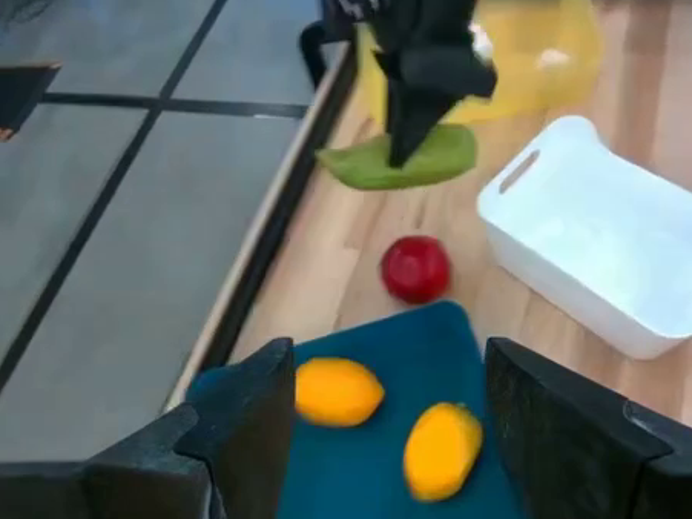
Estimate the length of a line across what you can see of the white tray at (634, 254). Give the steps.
Actual size ≈ 14.2 cm
Edge pixels: (564, 309), (658, 176)
Size in pixels = √((658 − 564)² + (309 − 176)²) = 163 px
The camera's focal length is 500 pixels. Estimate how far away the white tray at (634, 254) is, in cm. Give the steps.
Distance from the camera = focal length × actual size ÷ size in pixels = 500 × 14.2 ÷ 163 = 43.6 cm
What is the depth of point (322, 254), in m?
0.549
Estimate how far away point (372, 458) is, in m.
0.436
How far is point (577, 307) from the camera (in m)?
0.419
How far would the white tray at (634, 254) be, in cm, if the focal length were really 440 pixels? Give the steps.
Distance from the camera = focal length × actual size ÷ size in pixels = 440 × 14.2 ÷ 163 = 38.3 cm
